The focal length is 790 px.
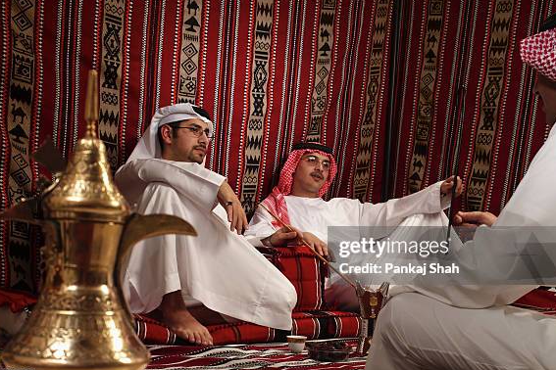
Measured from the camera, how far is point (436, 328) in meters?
2.25

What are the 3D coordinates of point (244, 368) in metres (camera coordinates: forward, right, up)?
(2.90, -0.12, -0.67)

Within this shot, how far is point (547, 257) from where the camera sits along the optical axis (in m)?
2.12

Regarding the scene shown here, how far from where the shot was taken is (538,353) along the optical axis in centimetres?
207

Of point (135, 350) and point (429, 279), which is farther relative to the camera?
point (429, 279)

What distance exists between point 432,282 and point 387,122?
3.13 m

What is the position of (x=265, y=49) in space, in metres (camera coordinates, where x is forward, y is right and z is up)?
(4.82, -0.08, 0.82)

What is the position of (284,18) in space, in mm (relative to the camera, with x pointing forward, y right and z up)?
(4884, 42, 1029)

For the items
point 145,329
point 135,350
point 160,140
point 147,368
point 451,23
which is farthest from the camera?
point 451,23

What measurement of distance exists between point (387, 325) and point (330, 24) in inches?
120

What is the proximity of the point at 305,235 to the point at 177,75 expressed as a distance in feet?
3.82

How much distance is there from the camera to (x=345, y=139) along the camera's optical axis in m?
5.23

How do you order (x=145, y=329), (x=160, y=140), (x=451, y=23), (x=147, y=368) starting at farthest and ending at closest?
1. (x=451, y=23)
2. (x=160, y=140)
3. (x=145, y=329)
4. (x=147, y=368)

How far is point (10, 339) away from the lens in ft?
2.38

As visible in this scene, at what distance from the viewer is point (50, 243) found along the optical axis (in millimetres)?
722

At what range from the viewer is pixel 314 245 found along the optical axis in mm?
4203

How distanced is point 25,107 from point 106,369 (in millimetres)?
3479

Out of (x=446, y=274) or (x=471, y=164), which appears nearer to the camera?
(x=446, y=274)

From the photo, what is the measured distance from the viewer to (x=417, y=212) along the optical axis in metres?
4.68

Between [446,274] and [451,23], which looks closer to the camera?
[446,274]

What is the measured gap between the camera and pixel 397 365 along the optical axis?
94.4 inches

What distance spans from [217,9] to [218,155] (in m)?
0.85

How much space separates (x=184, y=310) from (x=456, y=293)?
65.1 inches
